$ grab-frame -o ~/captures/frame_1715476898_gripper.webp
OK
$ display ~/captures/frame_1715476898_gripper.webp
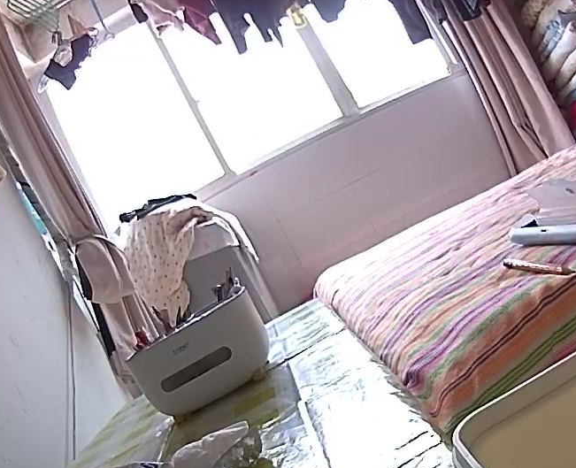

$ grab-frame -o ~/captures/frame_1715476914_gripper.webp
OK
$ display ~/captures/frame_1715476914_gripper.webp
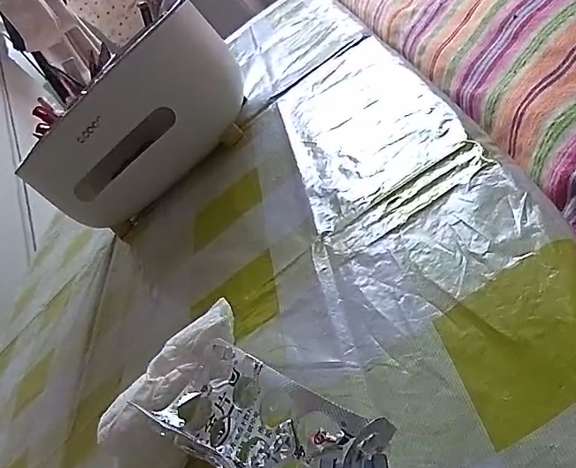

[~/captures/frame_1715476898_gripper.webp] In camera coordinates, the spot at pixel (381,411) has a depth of 0.39 metres.
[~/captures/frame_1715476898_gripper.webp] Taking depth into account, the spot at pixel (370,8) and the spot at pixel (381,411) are 3.03 metres apart.
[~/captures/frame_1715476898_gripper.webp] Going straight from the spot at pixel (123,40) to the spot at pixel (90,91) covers 0.34 metres.
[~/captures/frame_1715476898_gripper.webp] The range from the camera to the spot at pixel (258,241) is 2.93 metres.
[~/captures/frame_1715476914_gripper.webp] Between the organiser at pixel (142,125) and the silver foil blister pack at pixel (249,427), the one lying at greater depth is the organiser.
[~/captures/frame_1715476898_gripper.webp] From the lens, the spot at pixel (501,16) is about 2.73 metres away.
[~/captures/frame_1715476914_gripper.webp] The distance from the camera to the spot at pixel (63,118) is 0.40 metres.
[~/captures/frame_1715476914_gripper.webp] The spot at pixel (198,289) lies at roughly 0.30 metres from the camera.
